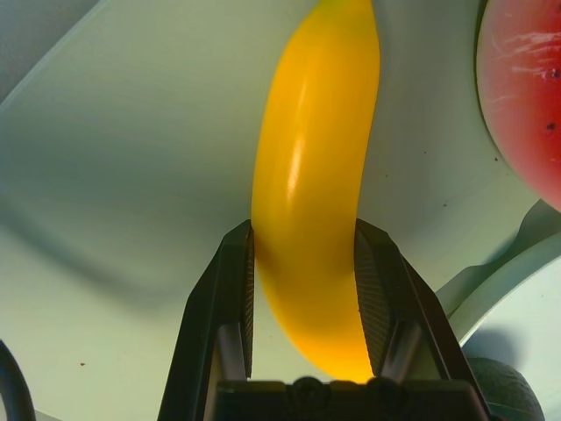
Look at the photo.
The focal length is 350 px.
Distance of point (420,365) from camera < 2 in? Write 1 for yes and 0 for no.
0
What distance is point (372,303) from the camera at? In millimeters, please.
Its depth is about 100 mm.
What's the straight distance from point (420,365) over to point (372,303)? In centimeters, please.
It's about 2.4 cm.
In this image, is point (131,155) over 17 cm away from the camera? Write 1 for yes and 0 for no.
0
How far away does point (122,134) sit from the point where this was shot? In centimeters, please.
Looks like 10.9 cm.
